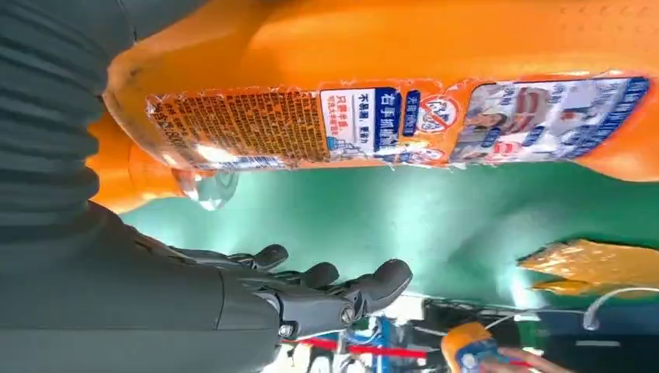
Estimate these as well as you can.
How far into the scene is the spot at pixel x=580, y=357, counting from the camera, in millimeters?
approximately 618 millimeters
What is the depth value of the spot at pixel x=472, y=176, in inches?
approximately 10.0 inches
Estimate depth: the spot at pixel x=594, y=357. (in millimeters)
approximately 597 millimeters
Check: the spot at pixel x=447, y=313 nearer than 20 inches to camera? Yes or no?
no
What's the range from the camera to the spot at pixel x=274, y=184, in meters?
approximately 0.303 meters
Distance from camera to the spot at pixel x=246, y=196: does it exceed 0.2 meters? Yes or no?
yes
